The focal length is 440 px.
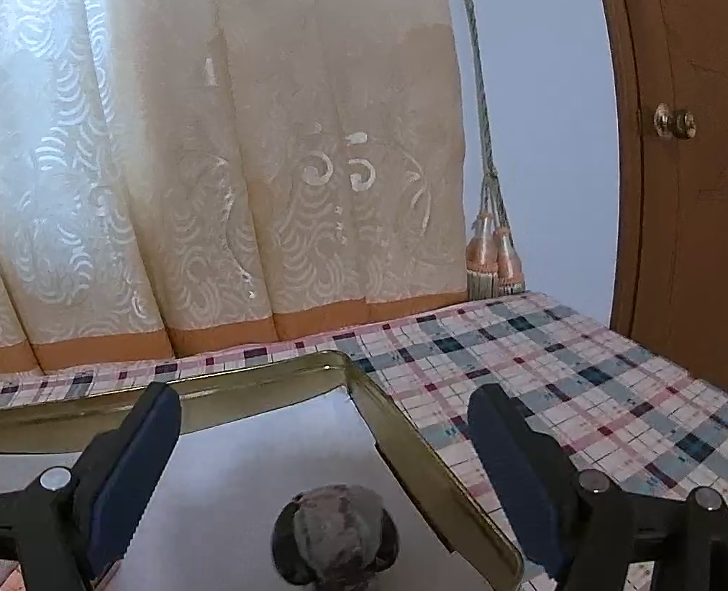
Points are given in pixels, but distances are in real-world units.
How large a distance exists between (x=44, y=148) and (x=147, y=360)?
0.217 metres

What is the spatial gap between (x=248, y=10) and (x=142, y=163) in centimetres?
15.8

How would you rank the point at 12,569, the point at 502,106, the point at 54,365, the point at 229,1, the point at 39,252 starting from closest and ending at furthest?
the point at 12,569, the point at 229,1, the point at 39,252, the point at 54,365, the point at 502,106

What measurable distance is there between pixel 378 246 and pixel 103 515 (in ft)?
1.205

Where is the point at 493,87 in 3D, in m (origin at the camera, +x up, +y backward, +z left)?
(0.238, -0.458, -0.156)

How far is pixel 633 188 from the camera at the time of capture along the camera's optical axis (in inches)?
23.35

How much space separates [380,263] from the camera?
1.387 feet

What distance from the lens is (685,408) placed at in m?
0.254

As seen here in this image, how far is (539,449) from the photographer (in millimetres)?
83

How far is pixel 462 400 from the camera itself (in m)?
0.311

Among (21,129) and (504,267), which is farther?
(504,267)

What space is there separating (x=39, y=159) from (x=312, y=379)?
0.945 feet

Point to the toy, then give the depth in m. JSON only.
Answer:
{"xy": [336, 544], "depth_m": 0.142}

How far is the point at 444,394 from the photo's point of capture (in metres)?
0.320

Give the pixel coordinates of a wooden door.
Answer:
(698, 133)

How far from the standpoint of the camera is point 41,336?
0.349 meters

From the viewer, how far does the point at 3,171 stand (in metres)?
0.278

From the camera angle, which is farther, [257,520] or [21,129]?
[21,129]

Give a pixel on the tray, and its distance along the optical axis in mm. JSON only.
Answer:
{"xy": [461, 492], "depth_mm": 162}

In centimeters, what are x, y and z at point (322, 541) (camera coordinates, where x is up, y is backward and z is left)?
(-9.0, -14.3, 1.3)
